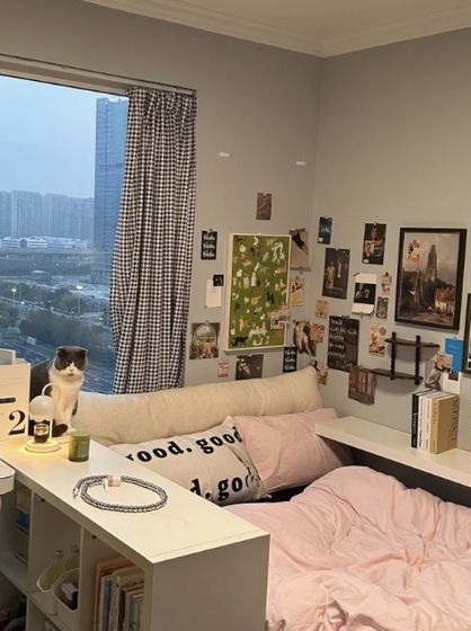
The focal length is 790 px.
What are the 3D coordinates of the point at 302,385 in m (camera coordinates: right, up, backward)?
(0.34, -0.36, -4.01)

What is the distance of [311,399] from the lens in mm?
4015

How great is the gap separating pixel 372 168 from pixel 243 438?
146cm

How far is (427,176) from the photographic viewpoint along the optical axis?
361cm

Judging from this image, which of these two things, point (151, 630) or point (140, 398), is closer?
point (151, 630)

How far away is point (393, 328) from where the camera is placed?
12.4ft

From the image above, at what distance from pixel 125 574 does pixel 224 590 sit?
32 cm

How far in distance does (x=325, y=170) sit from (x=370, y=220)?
0.42 meters

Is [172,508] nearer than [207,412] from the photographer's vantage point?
Yes

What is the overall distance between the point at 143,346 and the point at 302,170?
128cm

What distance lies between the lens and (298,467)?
3.59 meters

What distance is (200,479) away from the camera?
325cm

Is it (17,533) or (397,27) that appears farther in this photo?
(397,27)

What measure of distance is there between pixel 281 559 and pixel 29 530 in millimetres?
881

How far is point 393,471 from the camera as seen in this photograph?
12.5 feet

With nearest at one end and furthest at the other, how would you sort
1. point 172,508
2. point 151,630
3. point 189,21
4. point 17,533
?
1. point 151,630
2. point 172,508
3. point 17,533
4. point 189,21

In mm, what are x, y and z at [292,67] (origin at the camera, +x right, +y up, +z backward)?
(290, 1265, -3996)

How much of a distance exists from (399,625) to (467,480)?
3.50 ft

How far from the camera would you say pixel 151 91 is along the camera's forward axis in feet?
11.6

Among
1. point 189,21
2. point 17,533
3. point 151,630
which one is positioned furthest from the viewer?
point 189,21

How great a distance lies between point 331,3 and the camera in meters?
3.31

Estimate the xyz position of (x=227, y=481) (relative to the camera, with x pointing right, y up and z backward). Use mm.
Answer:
(-36, -702, -3327)

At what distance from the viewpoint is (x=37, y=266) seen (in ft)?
11.3
